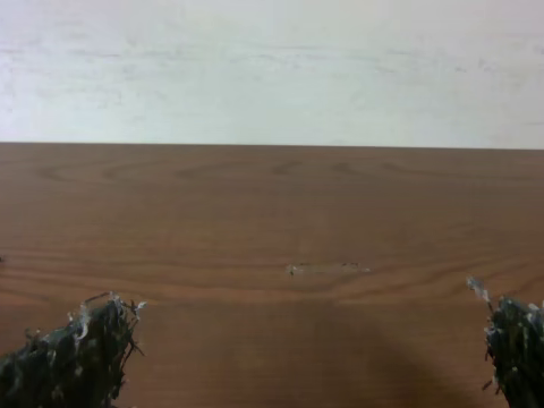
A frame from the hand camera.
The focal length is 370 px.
### What is the depth value of point (501, 200), in centimetres?
46.8 cm

### Point (394, 229) closer than point (185, 155)? Write 1 for yes and 0 for no.
1

### Which of the two, point (209, 98) or point (353, 347), is further from the camera?
point (209, 98)

### Which is closest to the camera between point (66, 306) and point (399, 36)?
point (66, 306)

